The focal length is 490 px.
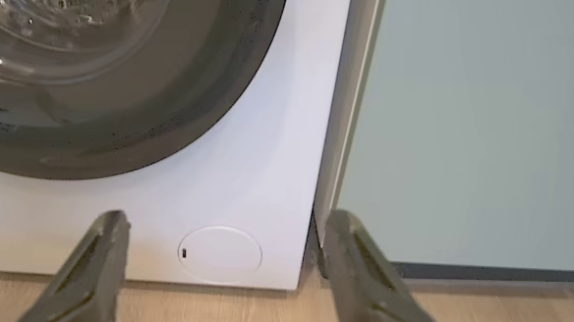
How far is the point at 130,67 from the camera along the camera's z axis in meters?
0.464

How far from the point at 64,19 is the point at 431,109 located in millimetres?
403

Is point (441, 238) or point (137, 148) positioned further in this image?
point (441, 238)

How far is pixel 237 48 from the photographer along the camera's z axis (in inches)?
17.33

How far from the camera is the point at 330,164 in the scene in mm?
593

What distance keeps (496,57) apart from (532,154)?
14.6cm

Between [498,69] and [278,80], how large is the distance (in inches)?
9.17

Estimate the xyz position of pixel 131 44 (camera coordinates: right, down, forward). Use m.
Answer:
(-0.154, -0.115, 0.461)

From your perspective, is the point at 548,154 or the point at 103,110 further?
the point at 548,154

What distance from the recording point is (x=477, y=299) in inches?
30.49

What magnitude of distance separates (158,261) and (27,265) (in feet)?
0.616

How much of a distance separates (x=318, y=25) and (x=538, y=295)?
58.1 cm

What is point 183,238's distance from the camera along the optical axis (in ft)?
2.046

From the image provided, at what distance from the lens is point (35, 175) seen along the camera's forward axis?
0.496 meters

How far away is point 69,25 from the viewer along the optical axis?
466 mm

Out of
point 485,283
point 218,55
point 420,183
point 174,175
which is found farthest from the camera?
point 485,283

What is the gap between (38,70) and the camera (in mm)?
474

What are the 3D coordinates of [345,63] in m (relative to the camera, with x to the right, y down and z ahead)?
(0.059, -0.103, 0.519)

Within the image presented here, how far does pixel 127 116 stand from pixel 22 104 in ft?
0.374

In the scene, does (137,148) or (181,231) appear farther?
(181,231)

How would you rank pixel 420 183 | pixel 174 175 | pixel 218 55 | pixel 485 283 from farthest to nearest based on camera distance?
pixel 485 283, pixel 420 183, pixel 174 175, pixel 218 55

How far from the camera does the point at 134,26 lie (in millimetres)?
458

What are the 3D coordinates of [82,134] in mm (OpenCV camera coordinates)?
(-213, -28, 483)
